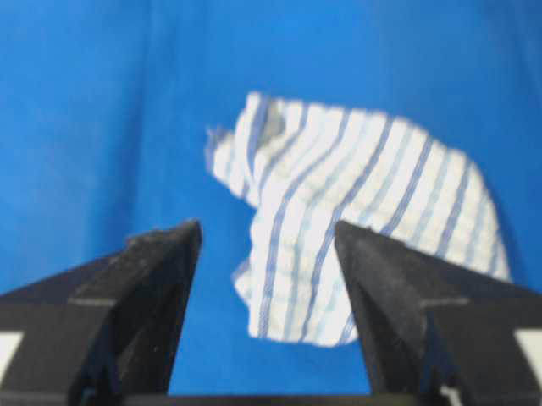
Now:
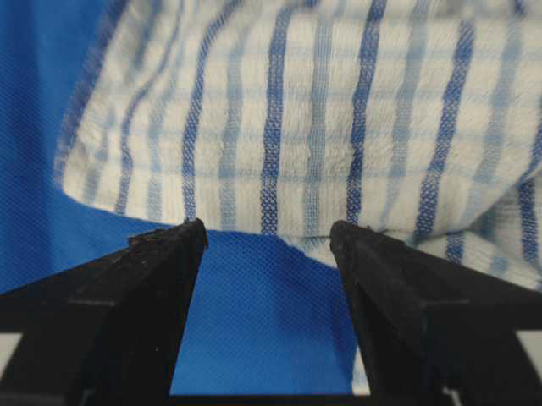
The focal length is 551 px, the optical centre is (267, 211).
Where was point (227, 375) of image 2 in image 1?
[229, 323]
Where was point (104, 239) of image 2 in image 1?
hidden
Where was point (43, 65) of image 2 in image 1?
[143, 144]
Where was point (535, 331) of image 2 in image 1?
on the gripper
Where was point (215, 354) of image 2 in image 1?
[223, 310]
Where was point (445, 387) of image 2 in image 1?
on the gripper
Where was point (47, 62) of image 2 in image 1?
[145, 143]
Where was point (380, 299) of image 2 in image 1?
on the gripper
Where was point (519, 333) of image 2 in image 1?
on the gripper
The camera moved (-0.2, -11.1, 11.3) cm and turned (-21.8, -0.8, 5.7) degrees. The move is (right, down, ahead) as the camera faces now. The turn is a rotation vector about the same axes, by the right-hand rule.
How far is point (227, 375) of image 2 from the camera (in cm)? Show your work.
Match in image 1: (229, 323)
Lens distortion: small
With the camera's turn undone = (229, 323) rotated by (21.8, 0.8, -5.7) degrees = (238, 114)
Disparity in y = 114 - 375 = -261 px
Pixels from centre = 114 - 211 = -97 px
Depth = (focal length * move down - pixels from centre * move ahead) / disparity = (551 * (-11.1) - (-97) * 11.3) / (-261) = (-6116.1 - (-1096.1)) / (-261) = -5020 / (-261) = 19.2 cm
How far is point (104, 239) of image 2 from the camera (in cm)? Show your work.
Match in image 1: hidden, so can't triangulate
Estimated depth: about 19.9 cm
